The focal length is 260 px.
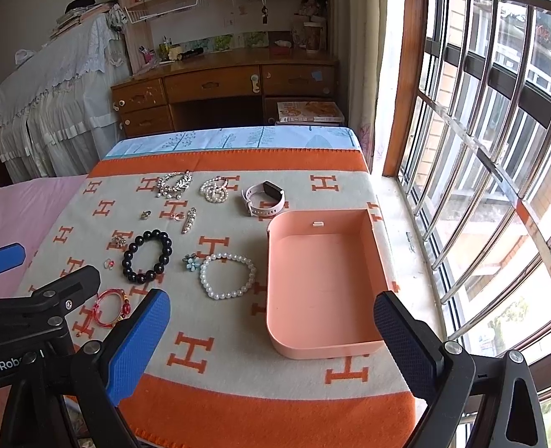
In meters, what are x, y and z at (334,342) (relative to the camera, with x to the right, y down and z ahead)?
(0.065, 0.129, 0.256)

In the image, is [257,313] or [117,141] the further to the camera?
[117,141]

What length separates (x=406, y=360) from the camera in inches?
2.95

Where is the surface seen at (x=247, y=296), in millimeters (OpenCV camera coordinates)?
(-34, 89, 305)

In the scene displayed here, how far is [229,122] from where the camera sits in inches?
50.30

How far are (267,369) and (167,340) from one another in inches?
4.86

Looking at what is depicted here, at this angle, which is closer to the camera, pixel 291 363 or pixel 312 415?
pixel 312 415

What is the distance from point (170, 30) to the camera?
48.97 inches

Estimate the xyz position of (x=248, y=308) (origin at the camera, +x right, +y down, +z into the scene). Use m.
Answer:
(-0.032, 0.100, 0.295)

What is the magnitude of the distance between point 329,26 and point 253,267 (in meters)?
1.394

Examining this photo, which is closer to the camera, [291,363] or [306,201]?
[291,363]

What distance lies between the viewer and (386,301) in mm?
97

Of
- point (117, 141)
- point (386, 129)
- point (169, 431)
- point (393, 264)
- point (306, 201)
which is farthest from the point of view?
point (117, 141)

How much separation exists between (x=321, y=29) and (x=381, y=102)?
77.4 centimetres

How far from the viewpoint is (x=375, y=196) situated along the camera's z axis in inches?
16.53

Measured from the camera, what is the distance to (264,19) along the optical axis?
100.8cm

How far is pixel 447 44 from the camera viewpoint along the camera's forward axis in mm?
498

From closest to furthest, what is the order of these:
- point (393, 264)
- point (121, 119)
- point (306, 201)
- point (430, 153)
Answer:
1. point (393, 264)
2. point (306, 201)
3. point (430, 153)
4. point (121, 119)

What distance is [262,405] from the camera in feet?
0.702

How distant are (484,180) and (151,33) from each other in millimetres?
1948

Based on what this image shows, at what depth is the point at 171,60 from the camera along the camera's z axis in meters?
1.273

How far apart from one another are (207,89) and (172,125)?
0.301 metres

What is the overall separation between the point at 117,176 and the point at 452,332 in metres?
0.946
